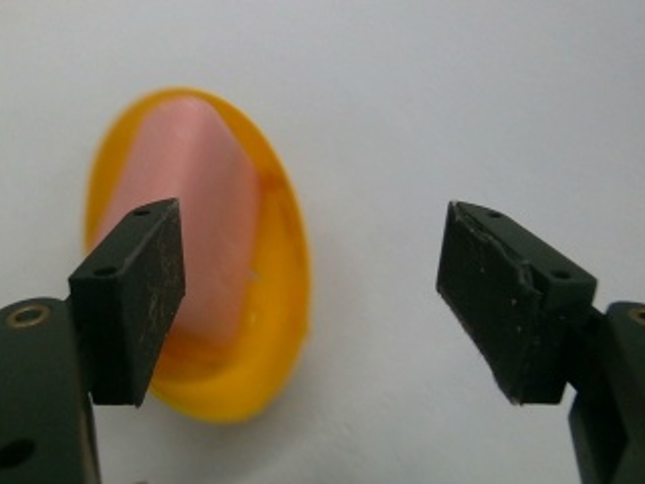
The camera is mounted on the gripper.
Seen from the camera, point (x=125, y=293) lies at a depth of 0.073m.
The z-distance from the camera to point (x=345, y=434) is 0.170m.
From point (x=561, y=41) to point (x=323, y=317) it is 0.255m.
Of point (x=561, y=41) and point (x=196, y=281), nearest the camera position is point (x=196, y=281).
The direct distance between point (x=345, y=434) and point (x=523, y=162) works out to 0.173m.
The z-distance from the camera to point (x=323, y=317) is 0.192m.
